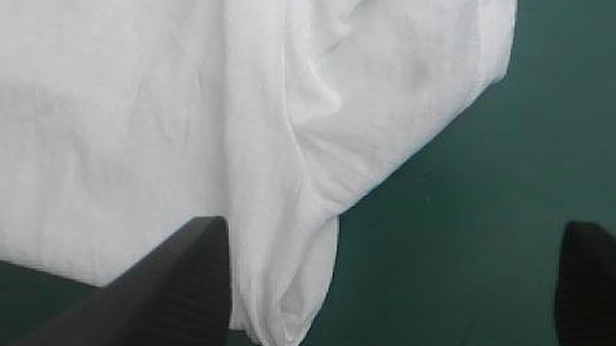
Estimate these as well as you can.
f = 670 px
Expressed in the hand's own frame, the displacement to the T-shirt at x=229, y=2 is 65 mm to the left, 10 mm up and 164 mm forward.
